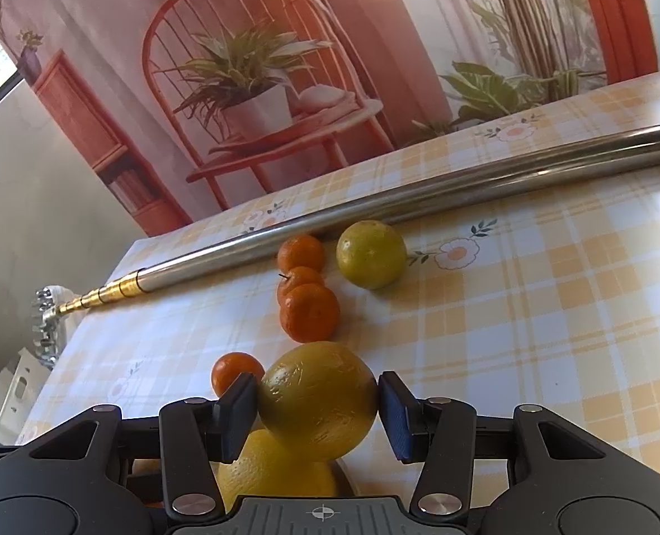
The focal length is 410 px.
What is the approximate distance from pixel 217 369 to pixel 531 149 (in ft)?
0.998

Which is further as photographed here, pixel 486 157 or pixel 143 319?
pixel 143 319

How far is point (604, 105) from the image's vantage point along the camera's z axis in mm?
320

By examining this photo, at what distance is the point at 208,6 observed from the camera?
610 millimetres

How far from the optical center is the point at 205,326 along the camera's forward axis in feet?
1.171

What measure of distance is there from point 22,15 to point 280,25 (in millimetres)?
656

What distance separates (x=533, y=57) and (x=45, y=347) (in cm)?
95.4

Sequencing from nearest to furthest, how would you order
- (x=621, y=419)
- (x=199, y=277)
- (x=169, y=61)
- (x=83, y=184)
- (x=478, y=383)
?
(x=621, y=419)
(x=478, y=383)
(x=199, y=277)
(x=169, y=61)
(x=83, y=184)

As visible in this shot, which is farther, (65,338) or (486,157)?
(65,338)

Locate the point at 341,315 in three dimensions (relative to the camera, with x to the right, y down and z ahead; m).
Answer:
(0.008, 0.033, 0.287)

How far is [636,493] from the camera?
48 millimetres

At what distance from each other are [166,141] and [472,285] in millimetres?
800

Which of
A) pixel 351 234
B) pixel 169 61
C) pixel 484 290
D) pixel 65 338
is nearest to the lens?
pixel 484 290

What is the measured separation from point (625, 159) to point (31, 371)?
144.5cm

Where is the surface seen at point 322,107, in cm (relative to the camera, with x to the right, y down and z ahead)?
(-1.2, -28.8, 72.0)

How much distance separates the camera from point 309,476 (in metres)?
0.156

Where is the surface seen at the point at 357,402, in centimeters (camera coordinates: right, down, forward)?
(0.9, 4.3, 12.9)

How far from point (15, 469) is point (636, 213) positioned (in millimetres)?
308

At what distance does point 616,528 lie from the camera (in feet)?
0.138

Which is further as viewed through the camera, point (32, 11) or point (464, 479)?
point (32, 11)

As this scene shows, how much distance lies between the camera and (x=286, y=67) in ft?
2.217

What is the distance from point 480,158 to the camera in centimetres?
35.0

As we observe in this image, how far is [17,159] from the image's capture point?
102.7 cm
